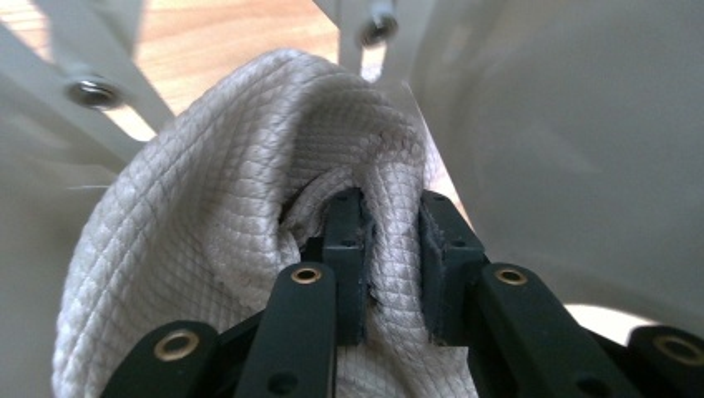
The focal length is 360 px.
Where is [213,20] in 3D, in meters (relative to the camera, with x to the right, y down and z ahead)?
(-0.054, -0.070, 0.140)

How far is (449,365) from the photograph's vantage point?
9.0 centimetres

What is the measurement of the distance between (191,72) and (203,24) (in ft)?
0.072

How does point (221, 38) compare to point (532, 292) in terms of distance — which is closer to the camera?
point (532, 292)

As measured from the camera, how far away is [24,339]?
9.8cm

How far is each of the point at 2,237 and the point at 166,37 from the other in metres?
0.087

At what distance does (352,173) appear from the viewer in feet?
0.368

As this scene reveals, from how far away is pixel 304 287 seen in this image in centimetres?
6.8

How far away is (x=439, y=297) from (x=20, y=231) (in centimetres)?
13.0

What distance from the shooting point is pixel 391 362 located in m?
0.090

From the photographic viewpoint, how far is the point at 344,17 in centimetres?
13.1

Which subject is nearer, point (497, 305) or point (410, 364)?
point (497, 305)

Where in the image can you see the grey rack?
[581, 150]

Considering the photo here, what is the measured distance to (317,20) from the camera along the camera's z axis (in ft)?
0.456

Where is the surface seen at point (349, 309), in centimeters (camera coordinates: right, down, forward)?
(-0.1, 2.4, 7.9)

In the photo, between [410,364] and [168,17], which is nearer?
[410,364]

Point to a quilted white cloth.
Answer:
(208, 249)

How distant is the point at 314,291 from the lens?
0.067 metres

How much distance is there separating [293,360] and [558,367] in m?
0.038
